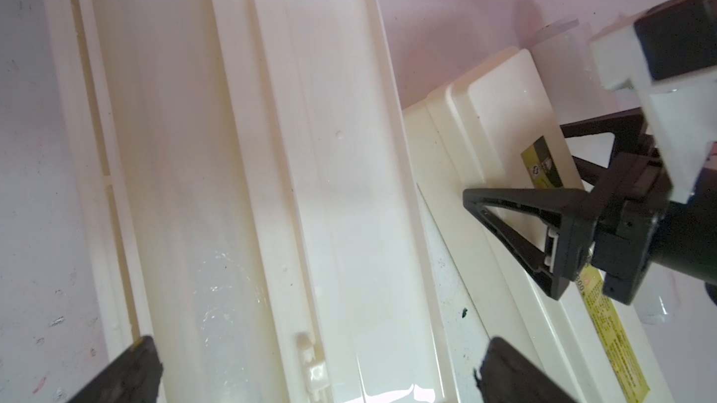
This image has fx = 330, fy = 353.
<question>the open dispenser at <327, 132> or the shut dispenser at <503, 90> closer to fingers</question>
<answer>the open dispenser</answer>
